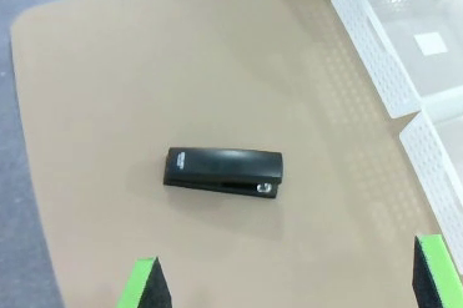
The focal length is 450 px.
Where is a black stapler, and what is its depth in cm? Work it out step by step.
Pixel: (250, 172)
Edge pixels: (166, 165), (283, 176)
Span in pixels = √((283 − 166)² + (176 − 165)²) = 118 px
Real span ≈ 11.3 cm
Distance = focal length × real span / span in pixels = 450 × 11.3 / 118 = 43.1 cm
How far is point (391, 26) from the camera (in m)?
0.621
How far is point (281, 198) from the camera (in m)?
0.482
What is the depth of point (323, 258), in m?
0.466
